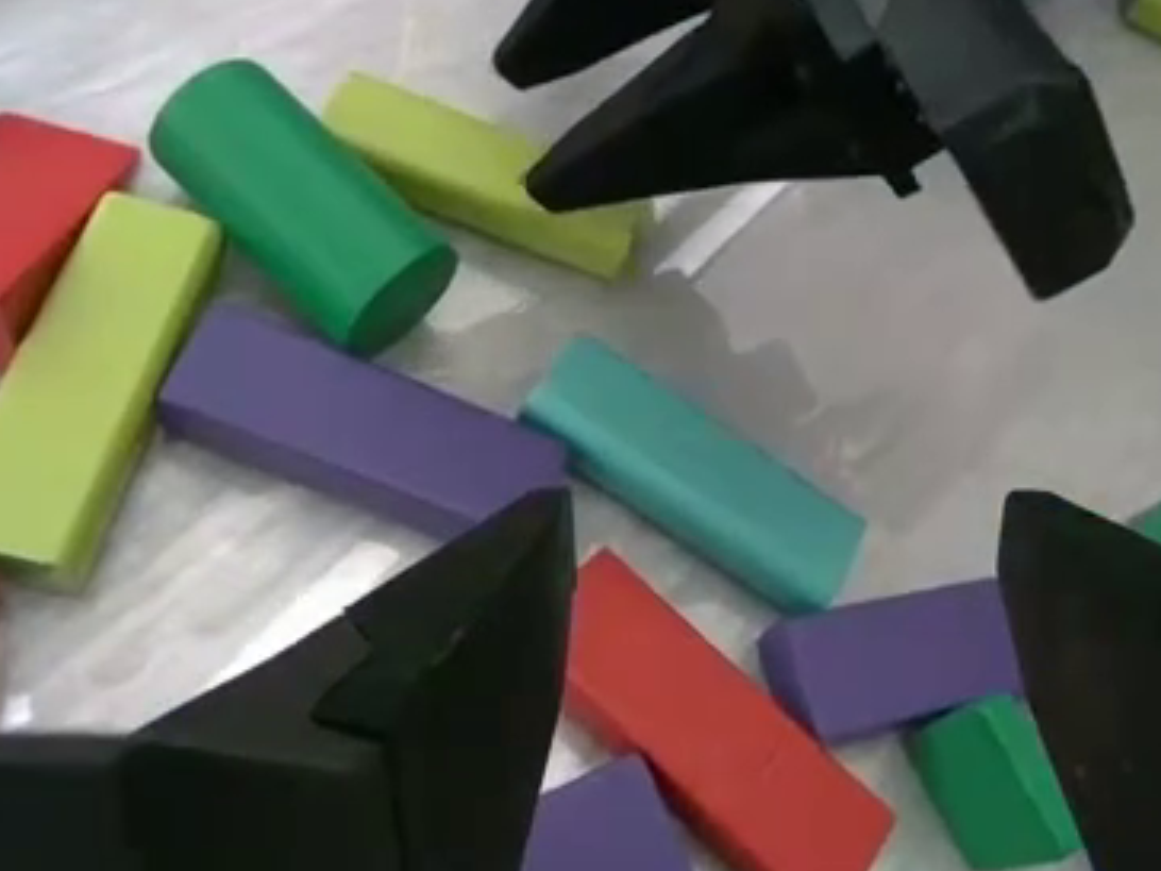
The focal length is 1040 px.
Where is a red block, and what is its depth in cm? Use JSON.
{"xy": [671, 703], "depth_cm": 18.6}
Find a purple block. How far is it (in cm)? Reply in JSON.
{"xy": [266, 397], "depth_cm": 19.0}
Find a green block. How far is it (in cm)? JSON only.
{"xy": [62, 432], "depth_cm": 17.4}
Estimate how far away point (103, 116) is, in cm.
22.9
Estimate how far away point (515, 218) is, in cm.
23.7
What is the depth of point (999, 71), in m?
0.137
